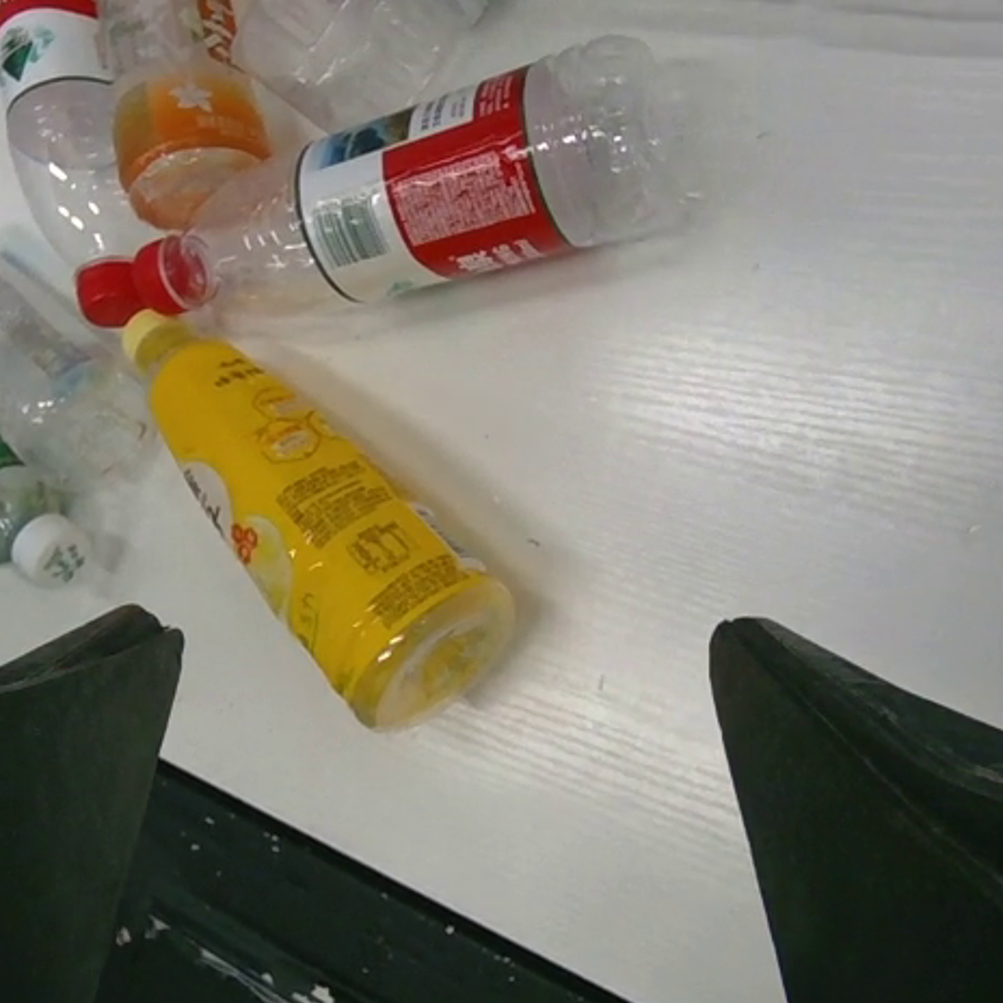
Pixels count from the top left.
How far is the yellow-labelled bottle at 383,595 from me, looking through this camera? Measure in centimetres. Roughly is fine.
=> ~30 cm
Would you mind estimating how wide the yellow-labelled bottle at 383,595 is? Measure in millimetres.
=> ~58 mm
